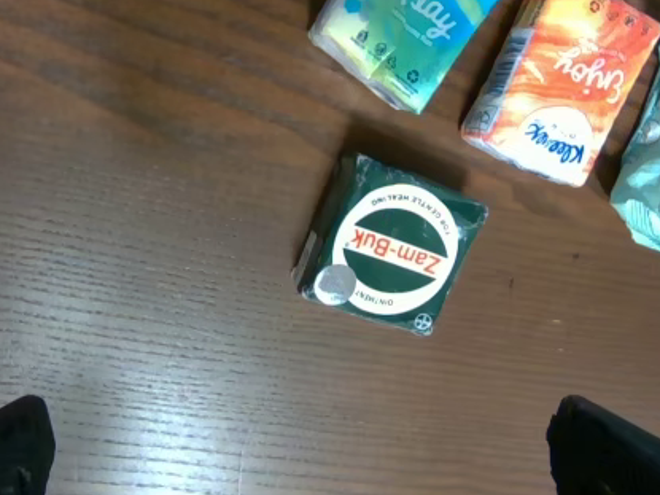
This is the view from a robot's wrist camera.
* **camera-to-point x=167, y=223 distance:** 0.208m
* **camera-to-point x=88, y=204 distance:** 0.197m
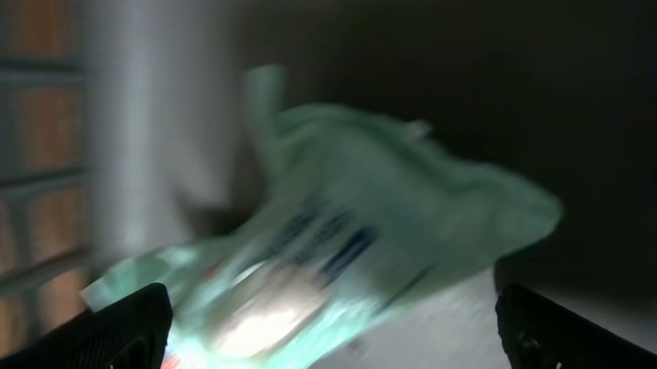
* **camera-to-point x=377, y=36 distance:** 0.095m
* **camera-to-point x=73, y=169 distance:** 0.122m
